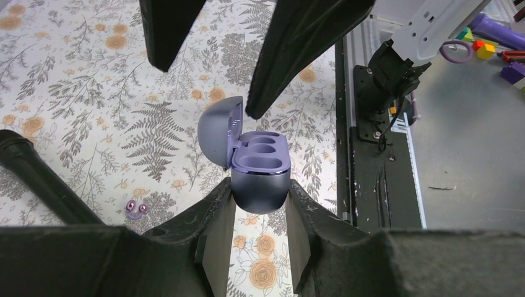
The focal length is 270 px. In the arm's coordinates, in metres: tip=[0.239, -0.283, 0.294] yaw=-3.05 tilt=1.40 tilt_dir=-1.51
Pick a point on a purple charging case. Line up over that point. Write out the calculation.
Purple charging case: at (252, 151)
Spot straight below the gripper: (259, 184)
Gap right in the picture ≈ -0.008 m
Gap up in the picture ≈ 0.002 m
Picture right, in the arm's axes = (cos(yaw), sin(yaw)) = (cos(-3.05), sin(-3.05)) = (-0.996, -0.091)
Picture up, in the arm's axes = (-sin(yaw), cos(yaw)) = (0.091, -0.996)
Move = gap right · picture right + gap up · picture up = -0.008 · (-0.996, -0.091) + 0.002 · (0.091, -0.996) = (0.008, -0.001) m
New position = tip + move = (0.239, -0.283) + (0.008, -0.001) = (0.247, -0.284) m
Length of the move = √(0.008² + (-0.001)²) = 0.008 m
Lined up to begin with (within 0.02 m)? 0.008 < 0.02, so yes
